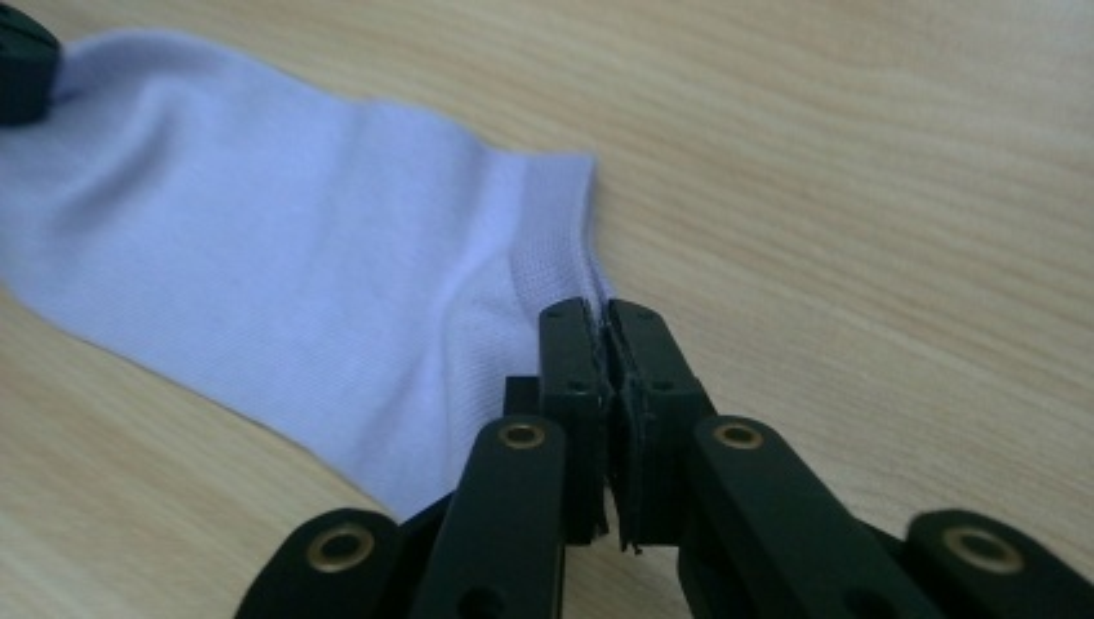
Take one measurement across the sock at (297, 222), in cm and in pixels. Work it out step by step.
Physical size ≈ 8.2 cm
Edges: (203, 392), (364, 104)
Apparent size = √((364 − 203)² + (392 − 104)²) = 330 px
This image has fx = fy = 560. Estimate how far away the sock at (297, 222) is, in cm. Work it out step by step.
Depth = focal length × physical size ÷ apparent size = 560 × 8.2 ÷ 330 = 13.9 cm
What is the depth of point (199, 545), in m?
0.112
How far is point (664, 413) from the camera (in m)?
0.073
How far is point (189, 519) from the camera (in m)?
0.114
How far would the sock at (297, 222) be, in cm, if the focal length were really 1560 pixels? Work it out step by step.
Depth = focal length × physical size ÷ apparent size = 1560 × 8.2 ÷ 330 = 38.8 cm
